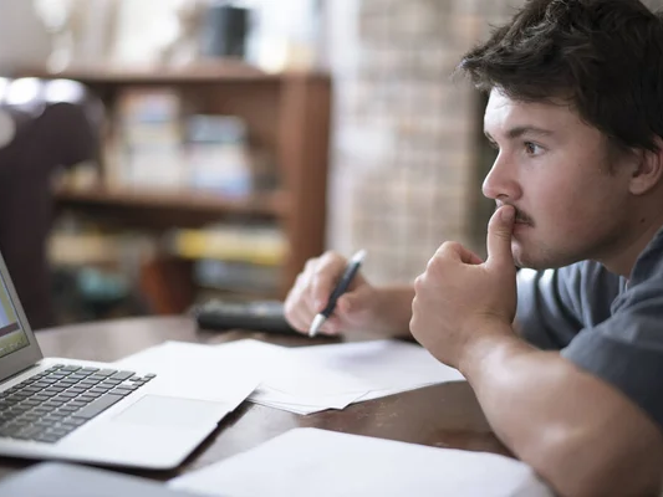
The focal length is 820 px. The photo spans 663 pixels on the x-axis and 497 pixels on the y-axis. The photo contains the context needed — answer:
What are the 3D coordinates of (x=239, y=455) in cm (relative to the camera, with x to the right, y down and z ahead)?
(-8, 18, 72)

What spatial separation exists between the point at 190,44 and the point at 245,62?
27 cm

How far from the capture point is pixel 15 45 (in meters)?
3.11

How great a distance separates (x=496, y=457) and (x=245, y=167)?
2.39 meters

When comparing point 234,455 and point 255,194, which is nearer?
point 234,455

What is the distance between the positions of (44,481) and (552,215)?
0.63 m

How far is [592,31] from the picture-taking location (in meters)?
0.93

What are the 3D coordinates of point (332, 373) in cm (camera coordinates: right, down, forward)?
(0, 15, 100)

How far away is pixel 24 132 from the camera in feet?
6.47

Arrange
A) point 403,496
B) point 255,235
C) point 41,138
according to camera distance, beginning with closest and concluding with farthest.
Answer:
point 403,496 → point 41,138 → point 255,235

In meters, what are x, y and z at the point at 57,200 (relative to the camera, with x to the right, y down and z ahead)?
(-1.17, -0.20, 3.50)

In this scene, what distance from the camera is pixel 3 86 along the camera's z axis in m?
2.15

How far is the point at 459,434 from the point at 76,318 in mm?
2681

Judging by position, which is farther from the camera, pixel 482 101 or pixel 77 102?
pixel 482 101

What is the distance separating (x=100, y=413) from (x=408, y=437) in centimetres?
30

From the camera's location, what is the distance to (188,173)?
3.13 meters

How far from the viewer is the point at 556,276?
117 cm

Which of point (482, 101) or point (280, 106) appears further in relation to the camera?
point (280, 106)

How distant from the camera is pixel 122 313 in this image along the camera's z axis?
3314 mm

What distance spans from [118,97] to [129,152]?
0.36 metres

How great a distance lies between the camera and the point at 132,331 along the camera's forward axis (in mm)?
1198

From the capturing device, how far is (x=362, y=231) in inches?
109

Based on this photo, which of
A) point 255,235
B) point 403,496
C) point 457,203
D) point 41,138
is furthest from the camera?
point 255,235
